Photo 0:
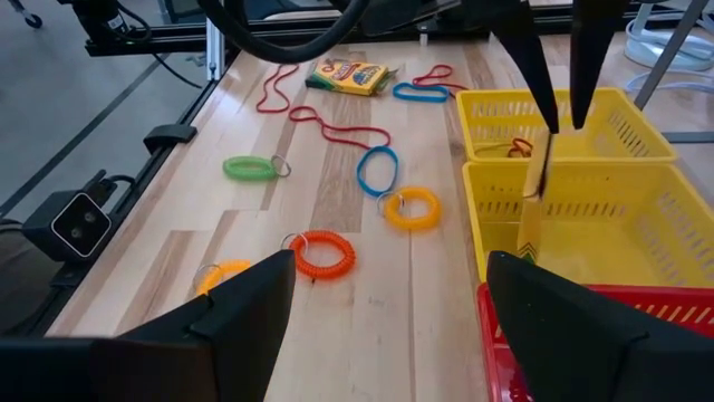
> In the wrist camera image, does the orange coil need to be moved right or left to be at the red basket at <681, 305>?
right
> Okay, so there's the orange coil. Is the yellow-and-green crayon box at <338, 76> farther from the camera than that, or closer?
farther
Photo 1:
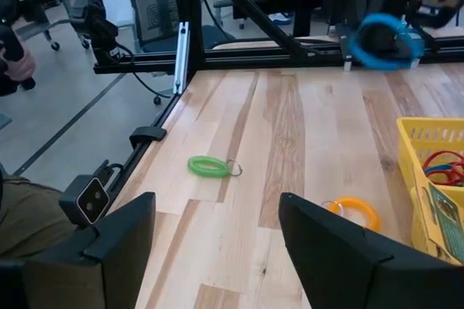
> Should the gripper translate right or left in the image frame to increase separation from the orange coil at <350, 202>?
left
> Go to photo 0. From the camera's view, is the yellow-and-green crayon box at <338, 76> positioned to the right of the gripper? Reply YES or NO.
NO
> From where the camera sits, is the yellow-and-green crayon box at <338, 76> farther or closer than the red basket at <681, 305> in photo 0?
farther
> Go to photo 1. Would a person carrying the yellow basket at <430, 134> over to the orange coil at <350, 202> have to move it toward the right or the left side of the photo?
left
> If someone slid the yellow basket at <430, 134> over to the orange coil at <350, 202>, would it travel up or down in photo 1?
down
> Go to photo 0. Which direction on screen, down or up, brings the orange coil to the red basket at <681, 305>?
down
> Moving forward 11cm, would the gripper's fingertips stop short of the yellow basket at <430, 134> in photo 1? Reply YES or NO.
YES
